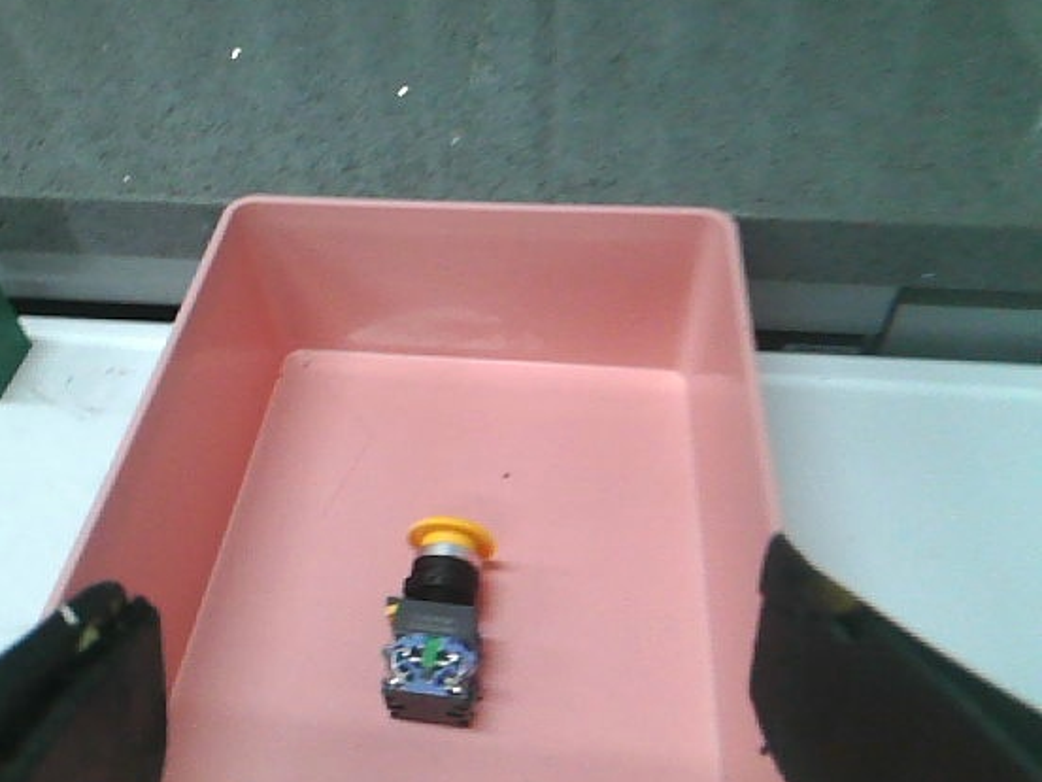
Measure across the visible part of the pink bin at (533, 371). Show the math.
Real size: about 23.8 cm
Edge pixels: (87, 529), (774, 529)
Size in the image = 774 - 87 = 687 px
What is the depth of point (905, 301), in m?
0.484
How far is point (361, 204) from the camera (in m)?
0.446
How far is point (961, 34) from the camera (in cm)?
54.8
